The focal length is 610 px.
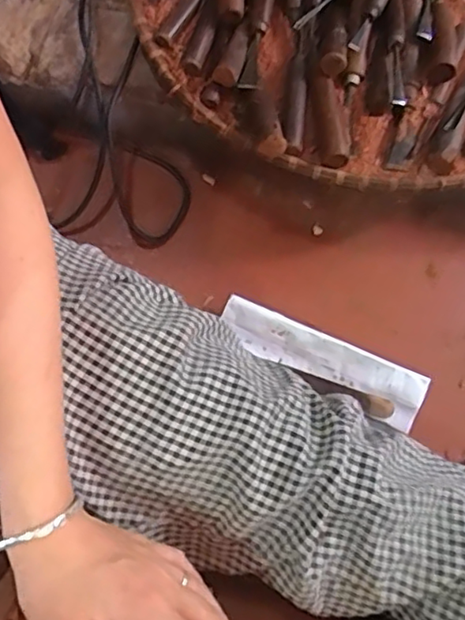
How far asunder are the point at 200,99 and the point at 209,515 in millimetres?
366

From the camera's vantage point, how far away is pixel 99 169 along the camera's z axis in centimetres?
63.5

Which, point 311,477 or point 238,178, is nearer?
point 311,477

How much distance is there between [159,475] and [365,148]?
35.0cm

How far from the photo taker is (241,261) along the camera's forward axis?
68.6 centimetres

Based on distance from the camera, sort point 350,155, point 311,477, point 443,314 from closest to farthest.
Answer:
point 311,477, point 350,155, point 443,314

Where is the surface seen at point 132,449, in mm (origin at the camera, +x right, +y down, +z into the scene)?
(-71, 93, 435)

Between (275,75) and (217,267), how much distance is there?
218mm

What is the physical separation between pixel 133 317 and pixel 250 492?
0.481 ft

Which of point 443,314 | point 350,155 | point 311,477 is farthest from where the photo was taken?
point 443,314

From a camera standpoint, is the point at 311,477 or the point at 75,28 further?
the point at 75,28

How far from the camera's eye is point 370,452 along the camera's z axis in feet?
1.55

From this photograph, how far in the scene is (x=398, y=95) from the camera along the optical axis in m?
0.57

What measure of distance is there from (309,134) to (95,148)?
25.5 cm

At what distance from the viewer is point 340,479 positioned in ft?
1.47

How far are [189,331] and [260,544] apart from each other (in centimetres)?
15.8

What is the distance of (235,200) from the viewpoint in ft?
2.23

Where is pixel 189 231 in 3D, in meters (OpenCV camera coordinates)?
(-0.052, -0.094, 0.695)

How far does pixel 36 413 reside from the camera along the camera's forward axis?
349mm

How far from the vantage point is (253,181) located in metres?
0.68

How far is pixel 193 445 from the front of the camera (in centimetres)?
44.0

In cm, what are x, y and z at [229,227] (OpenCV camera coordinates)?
(-0.6, -9.7, 68.5)
